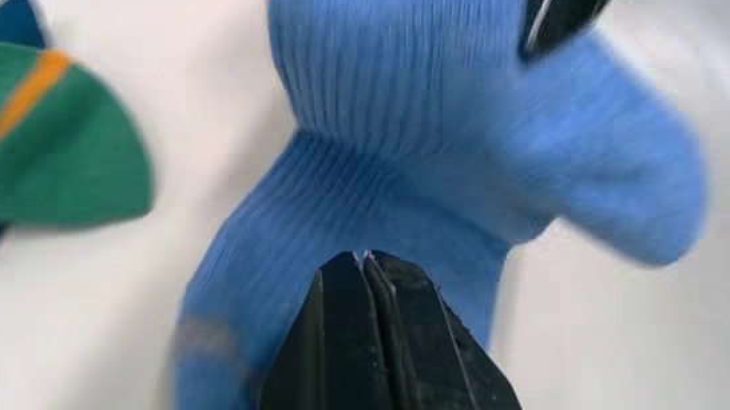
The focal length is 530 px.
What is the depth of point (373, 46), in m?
0.10
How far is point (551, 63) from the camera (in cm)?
10.3
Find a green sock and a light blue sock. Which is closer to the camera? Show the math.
Green sock: at (7, 134), depth ≈ 14.6 cm
Light blue sock: at (437, 151), depth ≈ 11.1 cm
Comparison: 11.1 < 14.6
Closer: light blue sock
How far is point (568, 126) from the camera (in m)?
0.10
